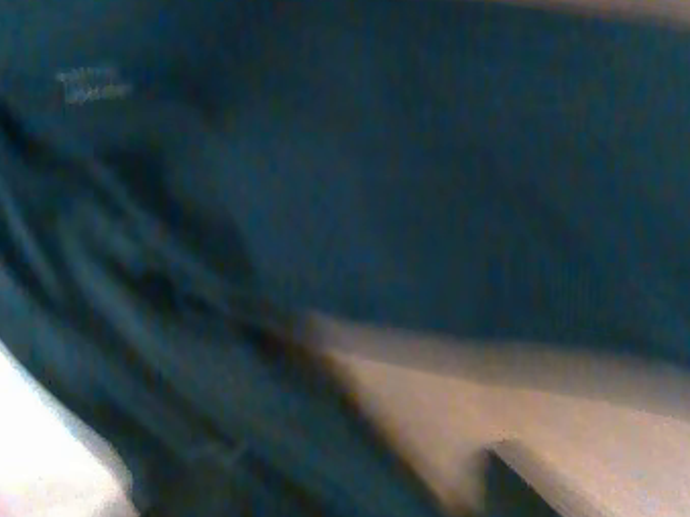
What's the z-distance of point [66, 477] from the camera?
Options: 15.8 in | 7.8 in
15.8 in

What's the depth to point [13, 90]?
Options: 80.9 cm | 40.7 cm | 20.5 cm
40.7 cm

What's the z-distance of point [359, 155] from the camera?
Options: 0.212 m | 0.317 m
0.317 m

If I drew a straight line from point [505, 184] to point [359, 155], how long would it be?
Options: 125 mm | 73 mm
73 mm

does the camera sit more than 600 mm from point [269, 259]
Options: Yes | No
No

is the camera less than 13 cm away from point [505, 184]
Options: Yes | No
No

